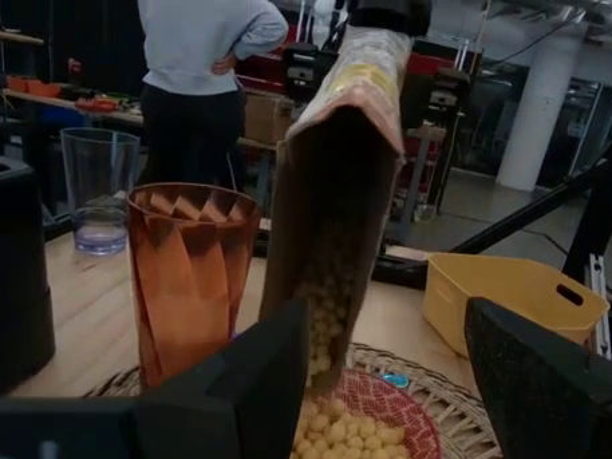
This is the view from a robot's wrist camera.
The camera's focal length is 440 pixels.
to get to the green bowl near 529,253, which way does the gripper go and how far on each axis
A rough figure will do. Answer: can't see any green bowl
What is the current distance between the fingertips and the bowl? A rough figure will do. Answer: around 17 cm
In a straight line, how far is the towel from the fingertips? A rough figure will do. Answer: not in frame
